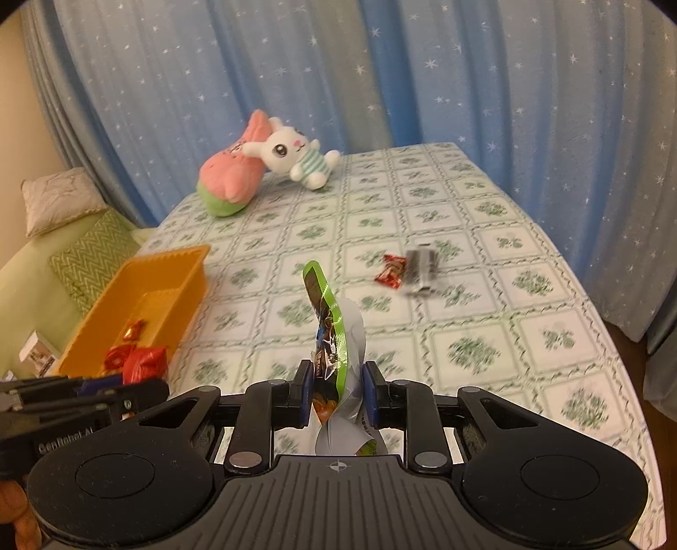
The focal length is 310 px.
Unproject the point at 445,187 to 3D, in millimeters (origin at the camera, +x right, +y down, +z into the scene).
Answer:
(203, -200, 551)

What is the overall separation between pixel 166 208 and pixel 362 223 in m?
1.21

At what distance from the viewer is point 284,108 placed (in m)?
0.82

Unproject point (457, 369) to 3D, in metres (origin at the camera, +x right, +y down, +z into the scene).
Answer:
(0.119, 0.076, 0.294)

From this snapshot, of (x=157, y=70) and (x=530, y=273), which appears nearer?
(x=530, y=273)

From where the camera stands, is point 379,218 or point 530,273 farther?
point 379,218

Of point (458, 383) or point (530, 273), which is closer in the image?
point (458, 383)

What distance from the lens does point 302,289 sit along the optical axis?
1.425ft

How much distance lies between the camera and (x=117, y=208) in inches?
49.97

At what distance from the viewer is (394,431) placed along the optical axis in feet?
0.81

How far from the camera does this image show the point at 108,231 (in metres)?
1.13

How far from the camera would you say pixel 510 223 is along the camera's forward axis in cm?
43.3

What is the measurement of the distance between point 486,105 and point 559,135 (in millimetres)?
220

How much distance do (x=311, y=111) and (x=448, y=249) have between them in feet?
2.16

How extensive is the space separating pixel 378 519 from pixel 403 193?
0.58 meters

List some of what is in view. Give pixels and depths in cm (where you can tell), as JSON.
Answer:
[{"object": "green-edged snack packet", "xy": [332, 334], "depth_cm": 13.8}, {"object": "cushion", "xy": [59, 203]}]

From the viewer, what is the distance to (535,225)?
1.380 ft

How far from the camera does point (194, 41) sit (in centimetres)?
69.4
